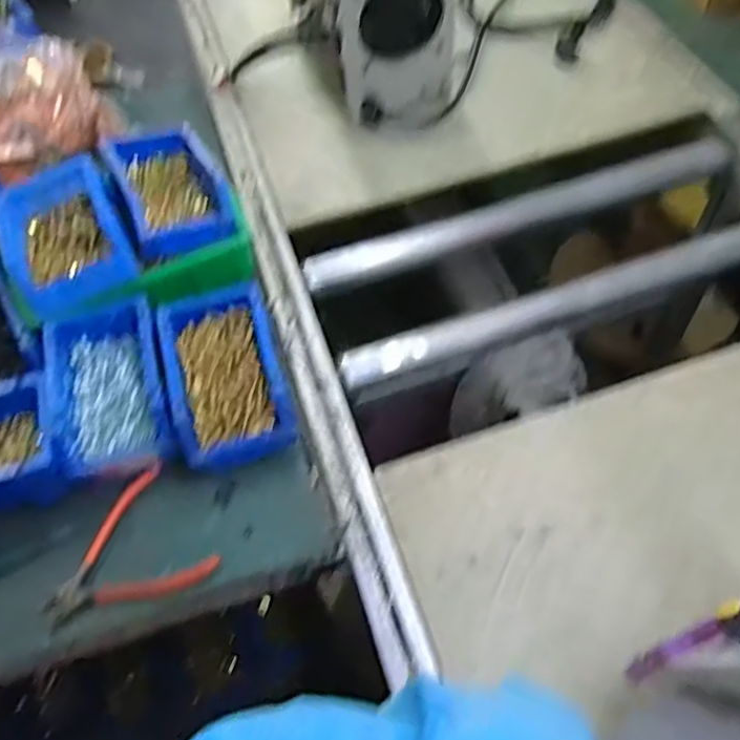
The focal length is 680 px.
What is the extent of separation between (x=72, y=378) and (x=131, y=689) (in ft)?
1.59

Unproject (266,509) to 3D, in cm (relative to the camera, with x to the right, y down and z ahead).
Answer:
(-9.4, 12.6, 62.4)

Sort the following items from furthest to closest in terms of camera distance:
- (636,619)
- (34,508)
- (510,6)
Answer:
(510,6), (34,508), (636,619)

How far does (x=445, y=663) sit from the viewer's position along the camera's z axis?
0.56 m

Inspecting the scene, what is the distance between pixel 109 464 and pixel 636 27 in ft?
3.20

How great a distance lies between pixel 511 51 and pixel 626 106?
194 mm

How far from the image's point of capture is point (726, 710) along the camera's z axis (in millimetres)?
382

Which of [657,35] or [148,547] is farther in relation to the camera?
[657,35]

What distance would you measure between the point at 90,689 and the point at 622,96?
108.9 cm

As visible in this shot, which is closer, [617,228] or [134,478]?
[134,478]

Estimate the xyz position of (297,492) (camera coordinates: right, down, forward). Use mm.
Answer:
(-66, 112, 630)

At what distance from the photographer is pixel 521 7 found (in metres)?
1.04

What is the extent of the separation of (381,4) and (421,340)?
16.19 inches

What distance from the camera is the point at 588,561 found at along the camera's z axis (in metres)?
0.60

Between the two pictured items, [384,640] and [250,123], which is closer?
[384,640]

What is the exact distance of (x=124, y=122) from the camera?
35.88 inches

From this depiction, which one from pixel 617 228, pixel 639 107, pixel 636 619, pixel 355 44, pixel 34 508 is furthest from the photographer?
pixel 617 228

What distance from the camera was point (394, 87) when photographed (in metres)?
0.90

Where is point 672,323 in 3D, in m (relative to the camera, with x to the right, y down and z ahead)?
(0.528, -0.081, 1.166)

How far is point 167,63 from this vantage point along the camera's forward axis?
106.9cm

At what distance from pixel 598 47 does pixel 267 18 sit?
0.52 m

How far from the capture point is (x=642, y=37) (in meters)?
1.01

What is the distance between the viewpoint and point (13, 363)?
70.5cm
